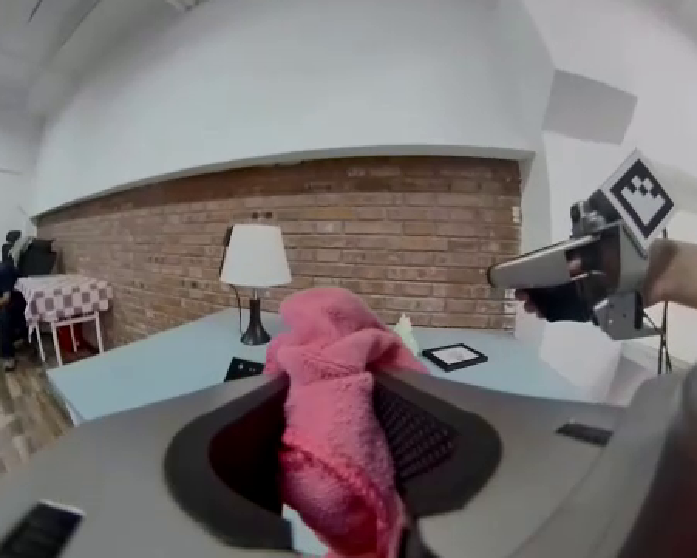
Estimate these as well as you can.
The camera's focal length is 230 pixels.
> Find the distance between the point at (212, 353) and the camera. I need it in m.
0.576
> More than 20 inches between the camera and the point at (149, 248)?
Yes.
